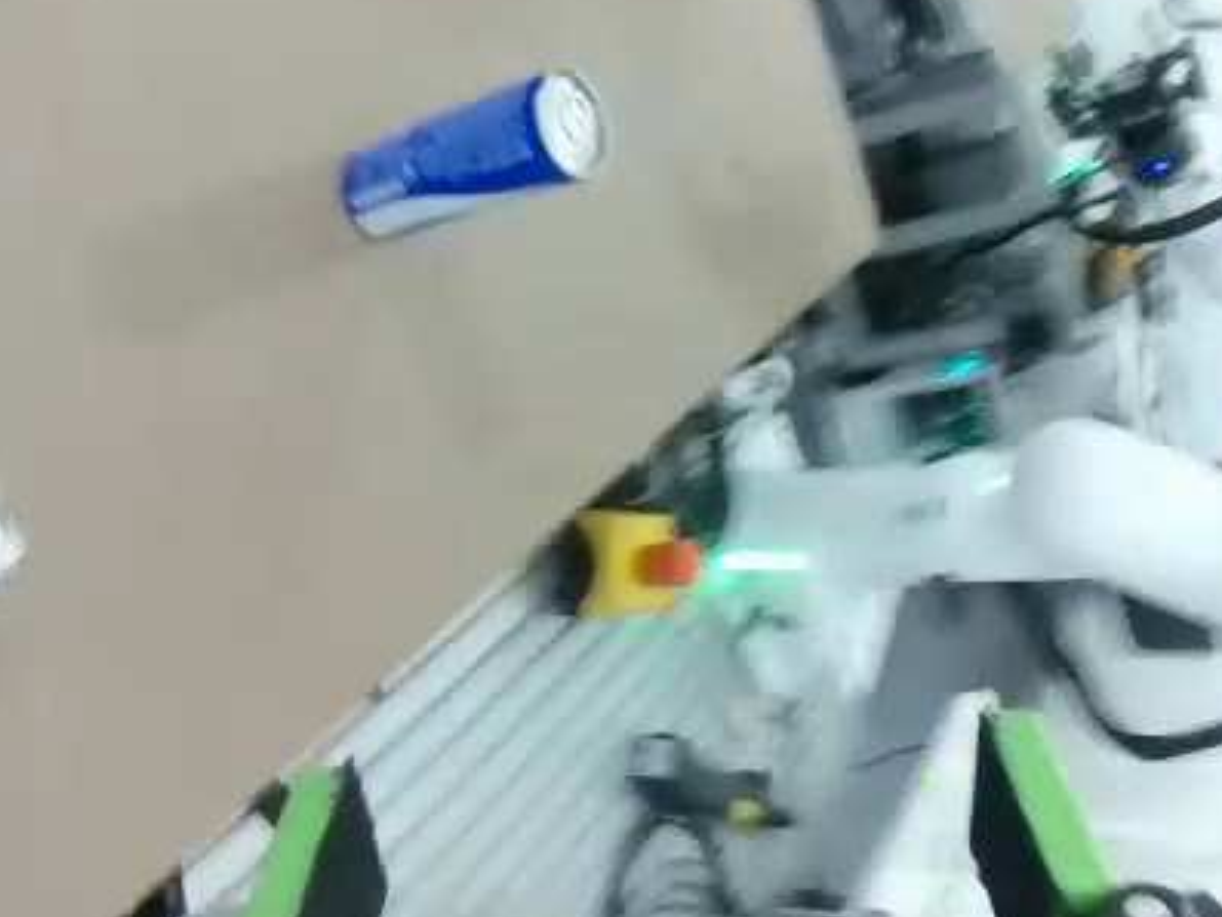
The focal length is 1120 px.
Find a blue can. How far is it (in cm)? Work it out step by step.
Position in the image: (524, 136)
Edges: (459, 107), (487, 202)
Span in the image = sqrt((487 - 459)^2 + (202 - 107)^2) = 99 px
Real span ≈ 4.6 cm
Distance from the camera = focal length * real span / span in the image = 1120 * 4.6 / 99 = 52.0 cm
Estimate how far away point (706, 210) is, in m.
0.822
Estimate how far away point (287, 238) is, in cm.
51.4
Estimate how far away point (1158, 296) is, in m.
2.683
